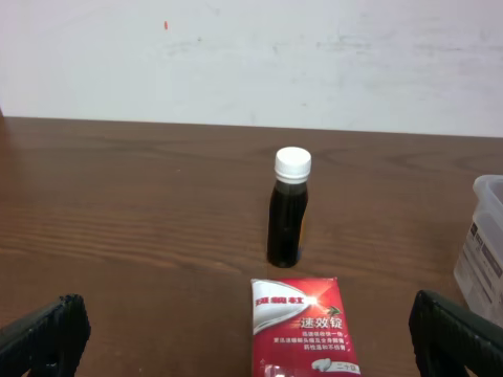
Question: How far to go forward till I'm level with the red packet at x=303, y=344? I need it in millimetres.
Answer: roughly 86 millimetres

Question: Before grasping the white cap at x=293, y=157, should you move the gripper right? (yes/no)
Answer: yes

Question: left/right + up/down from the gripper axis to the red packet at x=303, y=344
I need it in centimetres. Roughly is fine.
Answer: 4 centimetres to the right; 12 centimetres down

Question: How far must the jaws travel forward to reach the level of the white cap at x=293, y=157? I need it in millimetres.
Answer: roughly 192 millimetres

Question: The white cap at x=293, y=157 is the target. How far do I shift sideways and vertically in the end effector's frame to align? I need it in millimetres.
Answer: 43 millimetres to the right; 28 millimetres down

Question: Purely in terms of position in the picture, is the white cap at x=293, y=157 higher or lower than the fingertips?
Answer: higher

